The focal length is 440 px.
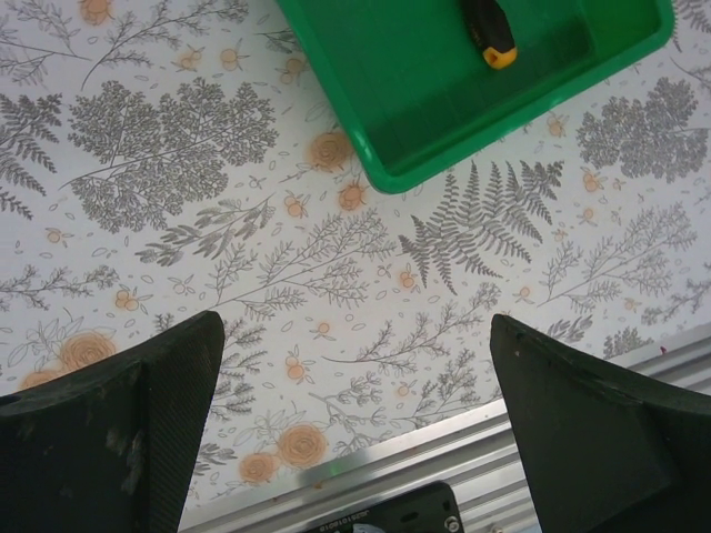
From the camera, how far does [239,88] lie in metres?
0.321

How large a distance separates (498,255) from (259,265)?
0.200 meters

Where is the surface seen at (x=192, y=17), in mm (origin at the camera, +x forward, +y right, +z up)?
(310, -114, 180)

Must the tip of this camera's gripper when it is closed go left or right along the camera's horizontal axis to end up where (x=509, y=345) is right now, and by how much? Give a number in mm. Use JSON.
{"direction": "right", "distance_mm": 48}

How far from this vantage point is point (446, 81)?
1.122 feet

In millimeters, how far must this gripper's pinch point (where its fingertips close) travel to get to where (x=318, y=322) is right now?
208

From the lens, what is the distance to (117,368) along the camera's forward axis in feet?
0.297

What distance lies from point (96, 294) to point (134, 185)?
8.7cm

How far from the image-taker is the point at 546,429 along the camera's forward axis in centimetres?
10.9

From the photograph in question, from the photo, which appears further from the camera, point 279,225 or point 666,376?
point 666,376

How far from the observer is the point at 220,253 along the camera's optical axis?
335mm

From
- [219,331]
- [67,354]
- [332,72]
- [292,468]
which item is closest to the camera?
[219,331]

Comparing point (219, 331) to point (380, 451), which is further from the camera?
point (380, 451)

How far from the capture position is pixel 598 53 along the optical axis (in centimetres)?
35.0

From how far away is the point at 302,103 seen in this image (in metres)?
0.330

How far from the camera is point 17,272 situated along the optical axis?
1.028ft

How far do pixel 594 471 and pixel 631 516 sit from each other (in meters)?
0.011

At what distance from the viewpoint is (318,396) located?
362mm

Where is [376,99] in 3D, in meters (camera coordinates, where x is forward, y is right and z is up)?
(0.335, 0.019, 0.130)

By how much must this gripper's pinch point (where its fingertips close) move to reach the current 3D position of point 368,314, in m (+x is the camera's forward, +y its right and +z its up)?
(0.211, 0.013, -0.020)

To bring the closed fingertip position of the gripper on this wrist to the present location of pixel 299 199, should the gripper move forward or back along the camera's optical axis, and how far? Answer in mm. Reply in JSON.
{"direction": "forward", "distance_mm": 190}

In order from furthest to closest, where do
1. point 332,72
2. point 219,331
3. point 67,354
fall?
1. point 67,354
2. point 332,72
3. point 219,331

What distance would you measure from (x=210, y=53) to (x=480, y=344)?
317 millimetres

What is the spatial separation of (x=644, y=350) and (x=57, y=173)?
521mm

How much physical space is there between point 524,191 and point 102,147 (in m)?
0.333

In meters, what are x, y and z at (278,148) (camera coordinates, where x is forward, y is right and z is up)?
(0.331, -0.055, 0.091)
